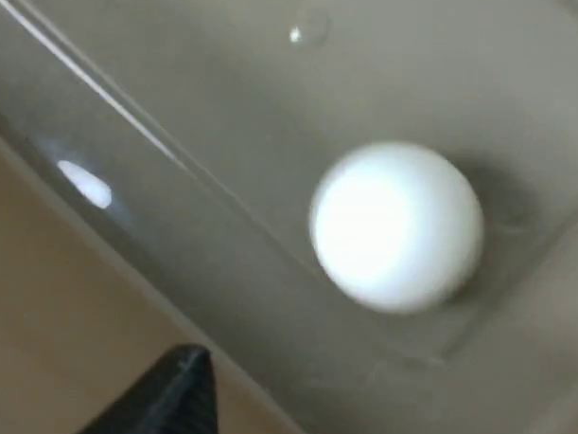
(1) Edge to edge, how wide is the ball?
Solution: about 0.041 metres
